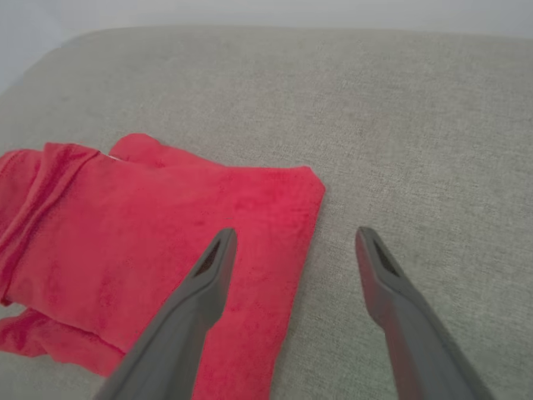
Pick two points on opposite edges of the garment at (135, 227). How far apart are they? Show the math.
Actual size ≈ 17.0 cm
Edge pixels: (99, 374), (157, 141)
Size in the image = sqrt((157 - 99)^2 + (374 - 141)^2) = 240 px
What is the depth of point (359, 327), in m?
0.161
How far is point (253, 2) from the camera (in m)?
0.532
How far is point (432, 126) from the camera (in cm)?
22.3
